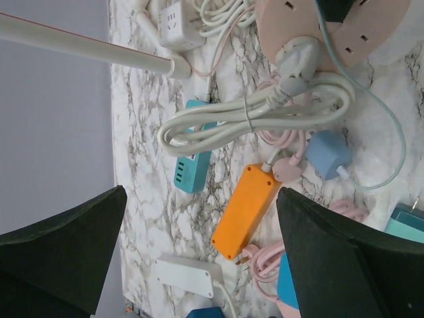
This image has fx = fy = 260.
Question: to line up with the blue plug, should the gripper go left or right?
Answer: right

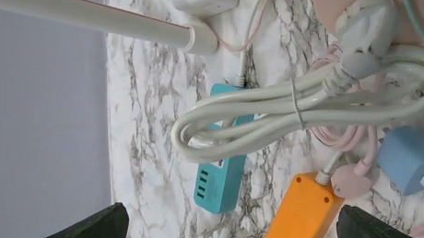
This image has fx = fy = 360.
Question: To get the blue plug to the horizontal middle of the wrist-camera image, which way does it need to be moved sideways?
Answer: left

